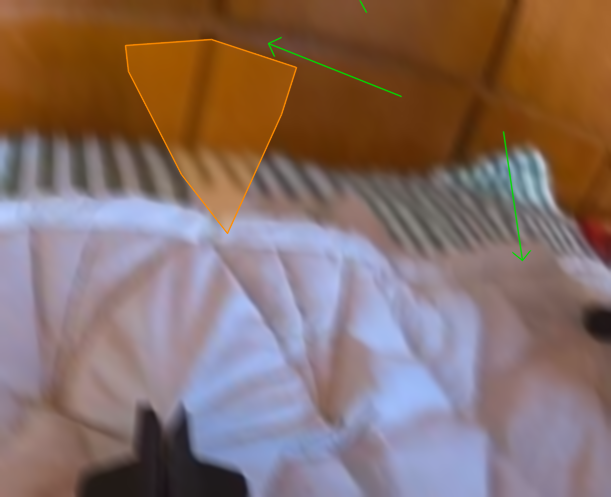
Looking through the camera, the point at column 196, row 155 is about 503 mm away.
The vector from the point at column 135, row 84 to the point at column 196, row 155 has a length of 94 mm.
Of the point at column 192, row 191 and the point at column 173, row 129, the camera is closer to the point at column 192, row 191.
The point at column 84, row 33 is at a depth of 441 mm.
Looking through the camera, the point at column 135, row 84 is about 489 mm away.
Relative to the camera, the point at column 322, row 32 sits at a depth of 536 mm.
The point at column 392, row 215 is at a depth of 535 mm.
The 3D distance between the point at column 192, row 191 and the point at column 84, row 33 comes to 186 mm.
